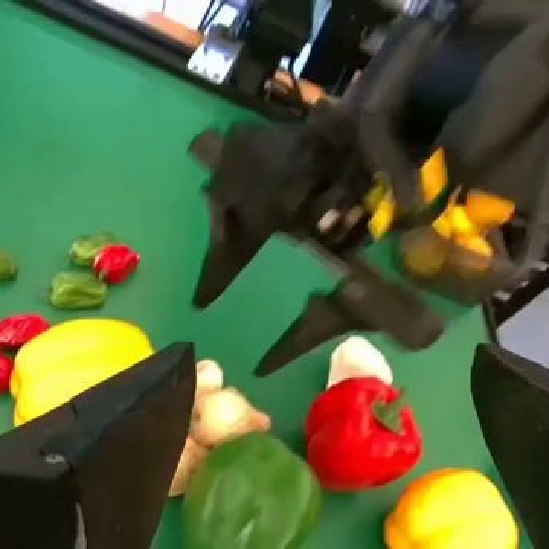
Q: Which should a helper touch first if told to work through the objects from left to right in this photo, the red pepper at <363, 429> or the green pepper at <250, 504>?
1) the green pepper 2) the red pepper
A: 1
Q: Within the frame, could more equal-width items be lined up side by side to the right of the red pepper at <363, 429> than to its left?
1) no 2) yes
A: 1
